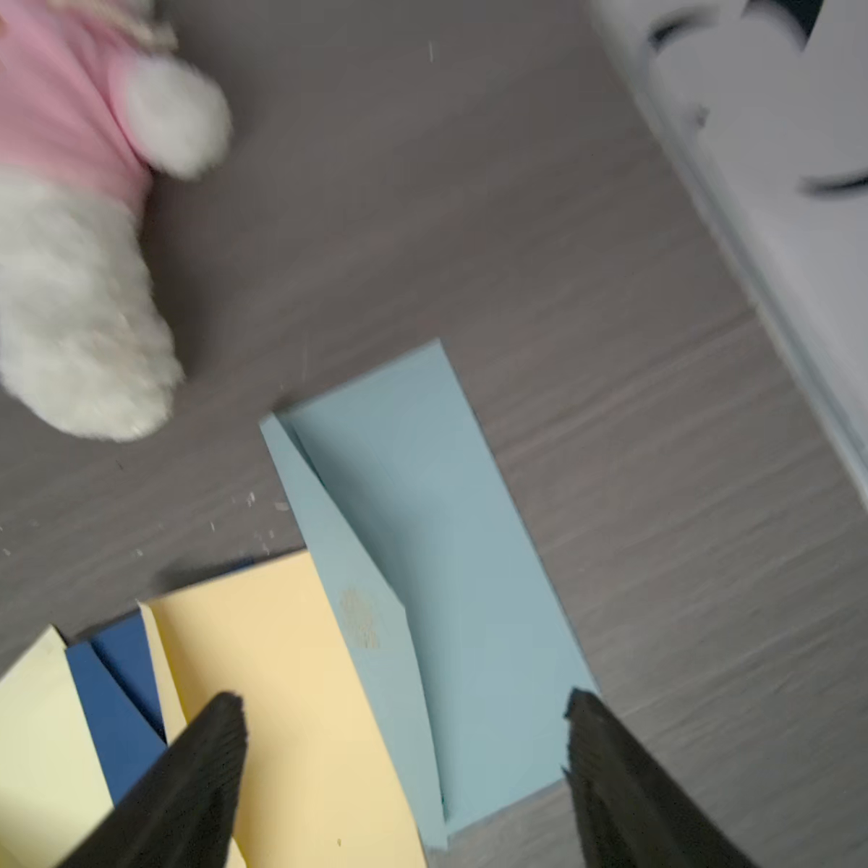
Along the tool's pointing axis, how far past the tip is the pale blue paper at pixel [389, 438]?
A) 9 centimeters
B) 34 centimeters
C) 18 centimeters
Answer: C
Before approaching the white plush toy at pixel [3, 110], how far must I move horizontally and vertically to be lined up?
A) 18 centimeters to the right and 11 centimeters down
B) 18 centimeters to the right and 11 centimeters up
C) 18 centimeters to the left and 11 centimeters down
D) 18 centimeters to the left and 11 centimeters up
Answer: D
does the gripper need to shift left to line up with the pale blue paper at pixel [389, 438]
A) No
B) Yes
Answer: B
What's the distance to the white plush toy at pixel [3, 110] from the camera position?
A) 12 centimeters
B) 21 centimeters
Answer: B
